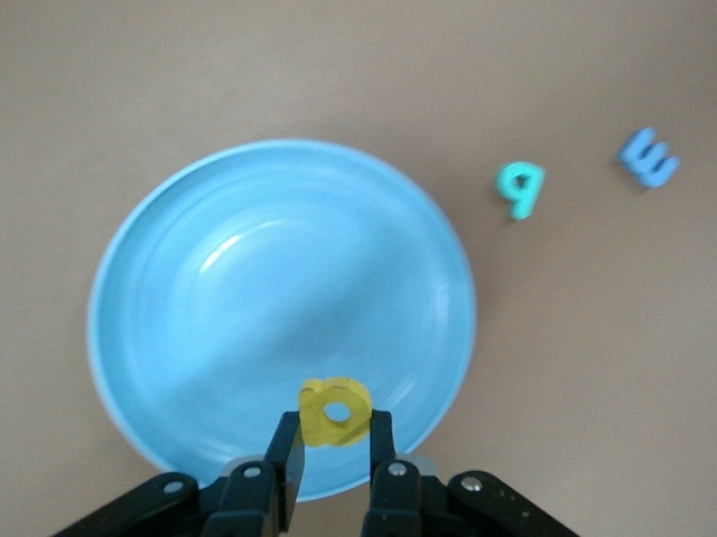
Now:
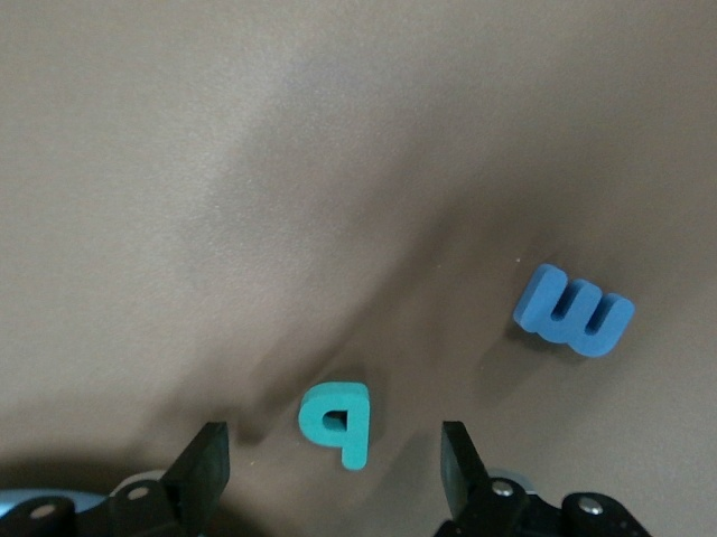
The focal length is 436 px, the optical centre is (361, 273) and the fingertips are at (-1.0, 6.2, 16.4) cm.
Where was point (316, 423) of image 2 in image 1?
[507, 182]
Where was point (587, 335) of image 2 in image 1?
[653, 172]
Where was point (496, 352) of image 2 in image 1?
[602, 171]
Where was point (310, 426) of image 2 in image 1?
[503, 184]
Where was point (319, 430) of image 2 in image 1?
[510, 184]
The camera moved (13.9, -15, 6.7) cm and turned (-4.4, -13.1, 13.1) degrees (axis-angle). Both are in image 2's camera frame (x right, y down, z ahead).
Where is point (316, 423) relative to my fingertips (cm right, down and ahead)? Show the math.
Match in image 1: (507, 182)
Lens distortion: small
With the camera's turn undone = (507, 182) rotated by (4.4, 13.1, -13.1) degrees = (600, 87)
Shift in y = 87 - 423 = -336 px
Pixels from centre = 87 - 273 = -186 px
Depth = (focal length · move down - pixels from centre · move ahead) / shift = (436 · (-15) - (-186) · 6.7) / (-336) = (-6540 - (-1246.2)) / (-336) = -5293.8 / (-336) = 15.8 cm
Right of the camera = (x - centre x) · depth / focal length = (316 - 361) · 15.8 / 436 = -1.6 cm
Down from the camera = (y - centre y) · depth / focal length = (423 - 273) · 15.8 / 436 = 5.4 cm
From the fingertips = (right, down, depth) - fingertips = (-1.6, 5.4, 15.8) - (-1.0, 6.2, 16.4) = (-0.6, -0.8, -0.6) cm
Between the fingers? yes
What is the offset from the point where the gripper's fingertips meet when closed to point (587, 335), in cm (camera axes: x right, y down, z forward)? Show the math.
Match in image 1: (653, 172)
Lens distortion: small
With the camera's turn undone = (653, 172) rotated by (4.4, 13.1, -13.1) degrees = (793, 18)
Shift in y = 18 - 335 = -317 px
Pixels from centre = 18 - 273 = -255 px
Depth = (focal length · move down - pixels from centre · move ahead) / shift = (436 · (-15) - (-255) · 6.7) / (-317) = (-6540 - (-1708.5)) / (-317) = -4831.5 / (-317) = 15.2 cm
Right of the camera = (x - centre x) · depth / focal length = (587 - 361) · 15.2 / 436 = 7.9 cm
Down from the camera = (y - centre y) · depth / focal length = (335 - 273) · 15.2 / 436 = 2.2 cm
From the fingertips = (right, down, depth) - fingertips = (7.9, 2.2, 15.2) - (-1.0, 6.2, 16.4) = (8.9, -4.0, -1.2) cm
Between the fingers? no
